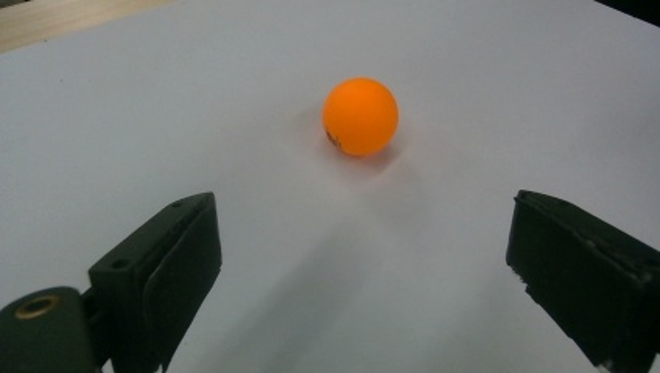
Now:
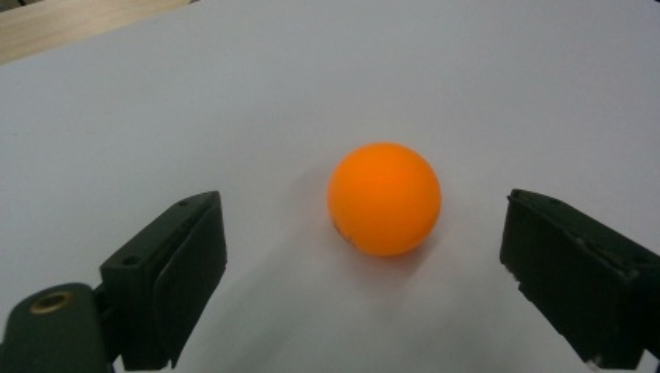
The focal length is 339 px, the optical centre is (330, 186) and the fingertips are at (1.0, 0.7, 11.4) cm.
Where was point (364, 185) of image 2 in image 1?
[346, 102]
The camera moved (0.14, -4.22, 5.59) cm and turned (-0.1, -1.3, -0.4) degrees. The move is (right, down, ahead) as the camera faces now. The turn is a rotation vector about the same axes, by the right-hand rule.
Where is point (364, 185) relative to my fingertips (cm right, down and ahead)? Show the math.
Match in image 1: (346, 102)
Lens distortion: small
With the camera's turn undone = (346, 102) rotated by (0.1, 1.3, 0.4) degrees = (354, 101)
Parallax in y = 101 - 185 = -84 px
Pixels from centre = 101 - 186 = -85 px
Depth = (focal length * move down - pixels from centre * move ahead) / parallax = (339 * (-4.22) - (-85) * 5.59) / (-84) = (-1430.58 - (-475.15)) / (-84) = -955.43 / (-84) = 11.4 cm
Right of the camera = (x - centre x) * depth / focal length = (364 - 330) * 11.4 / 339 = 1.1 cm
Down from the camera = (y - centre y) * depth / focal length = (185 - 186) * 11.4 / 339 = 0.0 cm
From the fingertips = (right, down, depth) - fingertips = (1.1, 0.0, 11.4) - (1.0, 0.7, 11.4) = (0.1, -0.7, 0.0) cm
If I closed now, would that point be between the fingertips? yes
